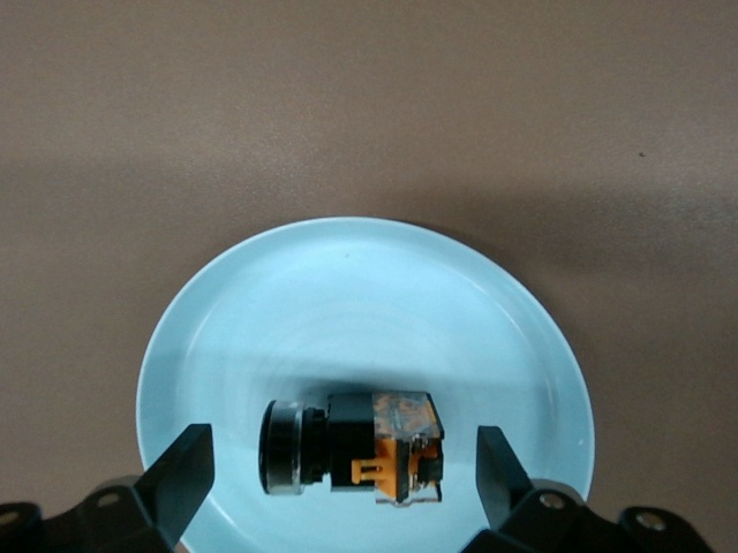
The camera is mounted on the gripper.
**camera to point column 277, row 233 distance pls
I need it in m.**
0.167 m

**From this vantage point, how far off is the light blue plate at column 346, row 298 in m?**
0.182 m

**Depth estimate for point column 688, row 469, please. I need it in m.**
0.187 m

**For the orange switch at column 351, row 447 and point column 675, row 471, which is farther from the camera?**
point column 675, row 471

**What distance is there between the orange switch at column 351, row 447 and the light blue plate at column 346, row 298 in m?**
0.057 m

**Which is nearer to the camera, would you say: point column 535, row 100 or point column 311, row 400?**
point column 535, row 100

